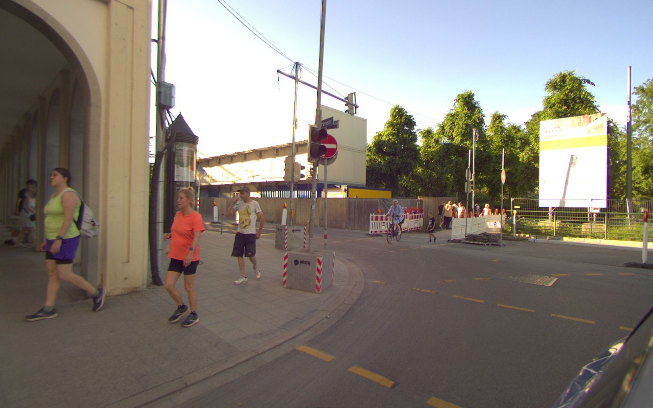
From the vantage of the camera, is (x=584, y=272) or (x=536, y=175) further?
(x=536, y=175)

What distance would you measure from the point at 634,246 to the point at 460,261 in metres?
11.2

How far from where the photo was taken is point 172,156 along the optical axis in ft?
49.6

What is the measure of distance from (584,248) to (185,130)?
17.7 meters

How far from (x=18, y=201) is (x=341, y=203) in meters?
16.2

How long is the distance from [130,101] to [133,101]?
0.04m

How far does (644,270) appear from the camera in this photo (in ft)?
27.9

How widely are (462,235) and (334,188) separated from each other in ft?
35.0

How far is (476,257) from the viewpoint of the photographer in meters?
9.85

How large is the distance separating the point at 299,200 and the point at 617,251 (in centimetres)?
1798

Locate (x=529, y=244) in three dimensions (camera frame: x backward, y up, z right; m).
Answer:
(-14.59, -1.84, 8.95)

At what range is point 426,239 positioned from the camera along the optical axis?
15256mm

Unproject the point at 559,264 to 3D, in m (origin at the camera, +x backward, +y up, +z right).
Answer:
(-9.04, -1.64, 6.34)

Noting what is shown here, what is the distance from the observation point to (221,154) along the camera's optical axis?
34.1m

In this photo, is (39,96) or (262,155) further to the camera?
(262,155)

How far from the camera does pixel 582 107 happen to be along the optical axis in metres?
22.0

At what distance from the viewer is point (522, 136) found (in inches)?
1430

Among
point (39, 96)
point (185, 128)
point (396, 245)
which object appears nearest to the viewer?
point (39, 96)

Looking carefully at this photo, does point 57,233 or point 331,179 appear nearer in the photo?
point 57,233

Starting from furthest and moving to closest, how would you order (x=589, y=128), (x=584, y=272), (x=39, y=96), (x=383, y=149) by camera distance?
(x=383, y=149) → (x=589, y=128) → (x=39, y=96) → (x=584, y=272)

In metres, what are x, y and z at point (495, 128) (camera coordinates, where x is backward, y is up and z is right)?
(-31.80, 6.47, 16.28)

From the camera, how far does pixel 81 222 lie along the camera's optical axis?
4.11 m

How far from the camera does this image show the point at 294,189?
27219 mm
